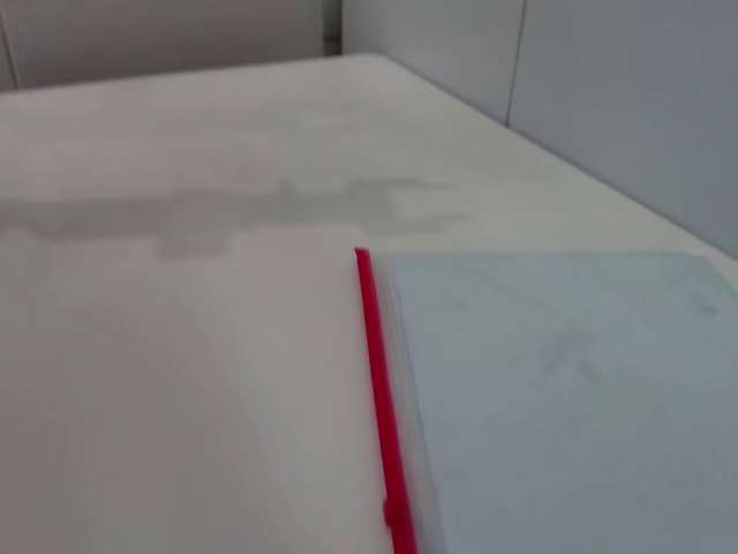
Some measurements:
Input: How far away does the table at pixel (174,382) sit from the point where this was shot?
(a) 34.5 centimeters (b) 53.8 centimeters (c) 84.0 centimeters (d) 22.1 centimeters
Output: (a)
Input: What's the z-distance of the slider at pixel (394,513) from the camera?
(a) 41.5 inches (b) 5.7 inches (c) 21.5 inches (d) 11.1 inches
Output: (d)
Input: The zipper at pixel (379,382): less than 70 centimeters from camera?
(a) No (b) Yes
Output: (b)
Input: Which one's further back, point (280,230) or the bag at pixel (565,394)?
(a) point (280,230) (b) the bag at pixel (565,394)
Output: (a)
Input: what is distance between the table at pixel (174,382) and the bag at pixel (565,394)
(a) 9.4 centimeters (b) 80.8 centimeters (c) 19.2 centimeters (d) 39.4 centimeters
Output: (c)
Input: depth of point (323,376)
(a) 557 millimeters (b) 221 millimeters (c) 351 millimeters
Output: (c)
